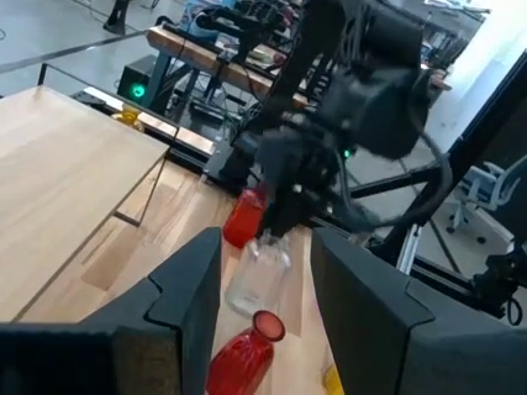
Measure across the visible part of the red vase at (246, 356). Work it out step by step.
Physical size ≈ 4.9 cm
Opposite edges: (225, 345), (267, 368)
Apparent size = sqrt((267 - 225)^2 + (368 - 345)^2) = 48 px
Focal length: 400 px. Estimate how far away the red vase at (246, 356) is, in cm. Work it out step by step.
Distance from the camera = focal length * physical size / apparent size = 400 * 4.9 / 48 = 40.8 cm
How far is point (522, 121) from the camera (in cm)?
362.0
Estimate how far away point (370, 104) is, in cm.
33.6
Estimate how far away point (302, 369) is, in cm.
51.6
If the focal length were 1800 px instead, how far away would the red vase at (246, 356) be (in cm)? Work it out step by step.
Distance from the camera = focal length * physical size / apparent size = 1800 * 4.9 / 48 = 183.8 cm
